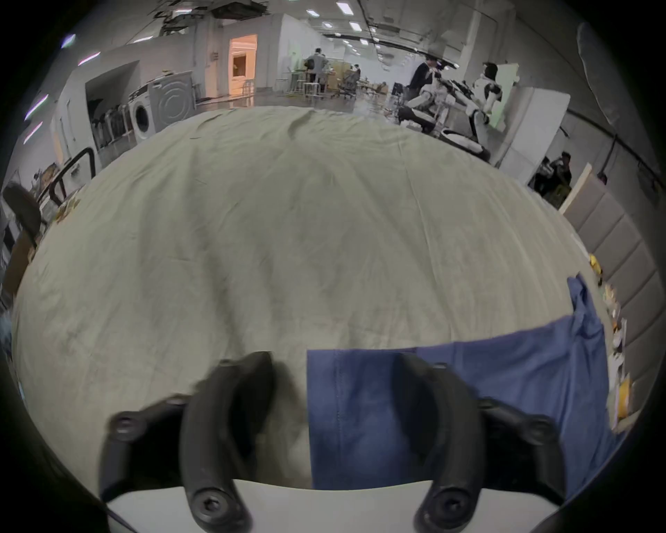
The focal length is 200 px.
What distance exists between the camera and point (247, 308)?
11.7cm

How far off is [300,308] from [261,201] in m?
0.119

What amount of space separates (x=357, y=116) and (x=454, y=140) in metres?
2.194

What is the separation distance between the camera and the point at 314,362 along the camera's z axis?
0.329 feet

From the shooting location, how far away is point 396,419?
0.085m

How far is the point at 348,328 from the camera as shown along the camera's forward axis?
0.119 m

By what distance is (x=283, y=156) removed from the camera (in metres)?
0.251

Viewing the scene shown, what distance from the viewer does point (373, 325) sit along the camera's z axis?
0.400 ft

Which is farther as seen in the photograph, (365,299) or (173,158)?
(173,158)

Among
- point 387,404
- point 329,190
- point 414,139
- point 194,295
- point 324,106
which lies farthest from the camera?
point 324,106

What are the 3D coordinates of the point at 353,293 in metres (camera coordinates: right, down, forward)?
(0.014, 0.018, 0.135)

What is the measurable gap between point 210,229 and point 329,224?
0.353 ft

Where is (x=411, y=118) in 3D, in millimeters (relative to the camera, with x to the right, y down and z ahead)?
(1342, -2550, 2573)

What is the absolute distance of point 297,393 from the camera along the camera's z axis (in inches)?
3.61

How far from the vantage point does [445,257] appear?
0.171m

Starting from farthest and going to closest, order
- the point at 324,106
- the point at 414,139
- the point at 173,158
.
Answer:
the point at 324,106 > the point at 414,139 > the point at 173,158

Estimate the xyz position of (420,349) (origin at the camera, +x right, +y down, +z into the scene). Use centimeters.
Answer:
(5.6, 5.3, 11.3)

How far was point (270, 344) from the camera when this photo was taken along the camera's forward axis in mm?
106

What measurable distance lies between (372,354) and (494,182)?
0.589 metres

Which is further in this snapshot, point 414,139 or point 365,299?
point 414,139

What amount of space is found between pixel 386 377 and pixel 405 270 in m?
0.086

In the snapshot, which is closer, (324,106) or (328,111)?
(328,111)

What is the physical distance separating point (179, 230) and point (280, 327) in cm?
13.8
